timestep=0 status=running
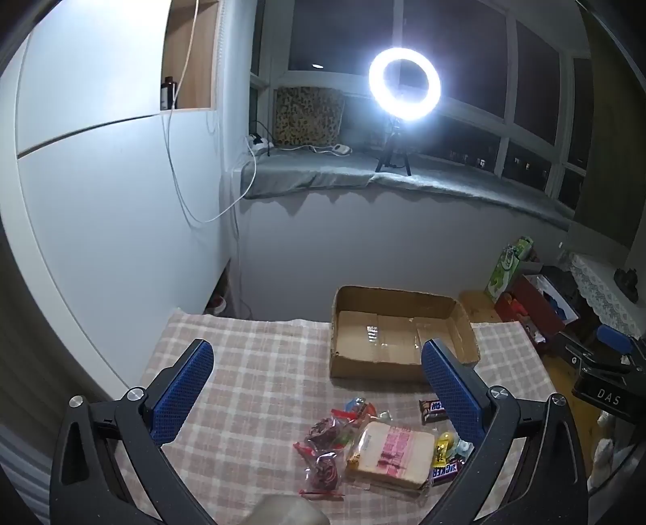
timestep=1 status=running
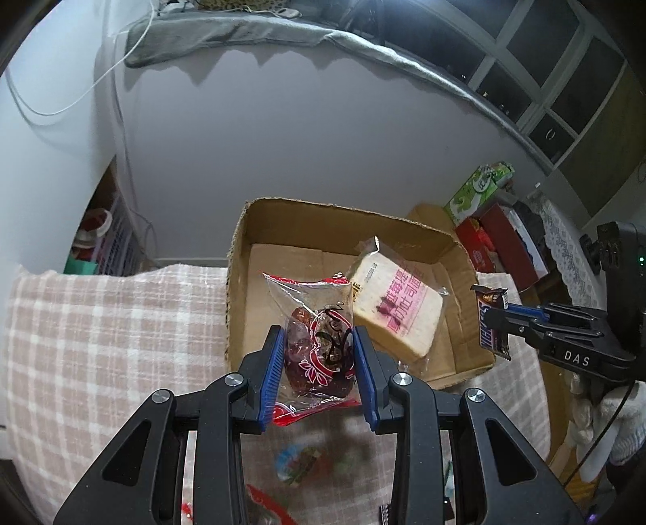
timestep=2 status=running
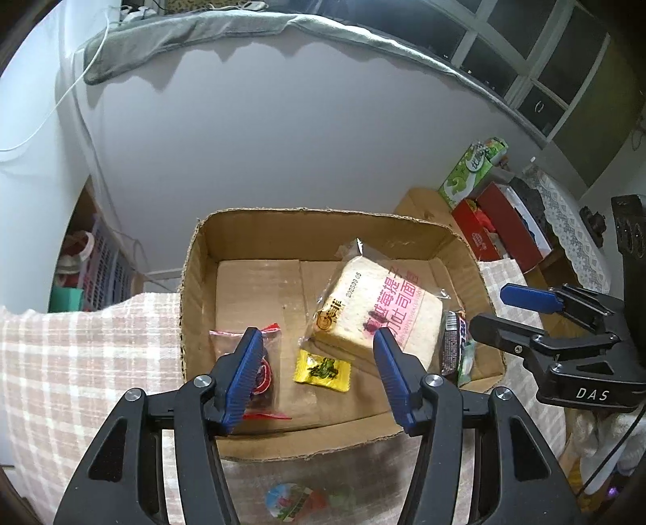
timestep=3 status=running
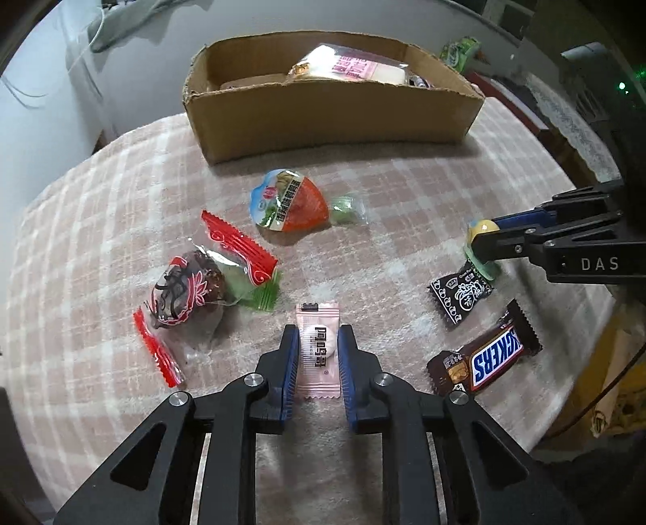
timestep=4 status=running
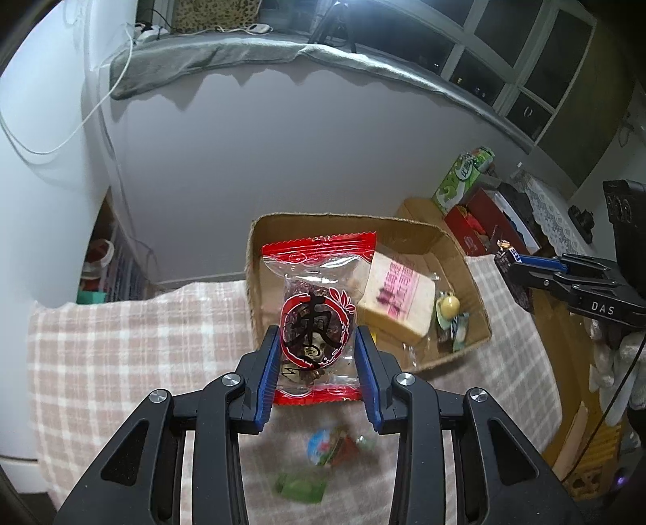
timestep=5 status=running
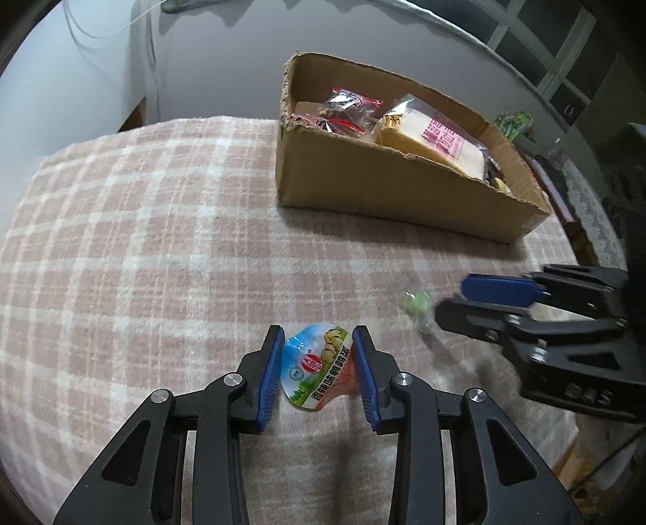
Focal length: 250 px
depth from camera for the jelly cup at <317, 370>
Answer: 0.104 m.
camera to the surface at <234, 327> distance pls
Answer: 0.123 m.
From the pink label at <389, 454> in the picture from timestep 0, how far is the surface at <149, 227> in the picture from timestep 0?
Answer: 0.515 m.
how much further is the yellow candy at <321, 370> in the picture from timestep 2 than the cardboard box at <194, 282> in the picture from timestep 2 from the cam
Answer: 0.028 m.
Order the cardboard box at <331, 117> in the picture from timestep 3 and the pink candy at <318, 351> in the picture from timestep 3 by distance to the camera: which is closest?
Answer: The pink candy.
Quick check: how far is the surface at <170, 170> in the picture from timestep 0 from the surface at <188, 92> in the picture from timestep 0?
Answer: 0.356 m.
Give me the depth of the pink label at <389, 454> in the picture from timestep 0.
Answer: 0.238 m.
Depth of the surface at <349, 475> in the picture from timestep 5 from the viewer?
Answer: 0.097 m.
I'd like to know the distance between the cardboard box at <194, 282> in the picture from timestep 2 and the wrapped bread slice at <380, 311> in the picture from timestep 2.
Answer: 0.142 m.
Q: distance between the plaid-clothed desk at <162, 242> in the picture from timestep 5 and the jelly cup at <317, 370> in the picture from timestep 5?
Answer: 0.119 m.
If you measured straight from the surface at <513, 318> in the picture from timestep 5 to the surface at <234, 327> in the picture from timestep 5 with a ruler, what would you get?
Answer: 0.136 m.
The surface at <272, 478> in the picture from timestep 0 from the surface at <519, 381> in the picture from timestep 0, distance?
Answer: 0.484 m.
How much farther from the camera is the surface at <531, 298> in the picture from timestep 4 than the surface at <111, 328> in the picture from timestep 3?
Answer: 0.047 m.
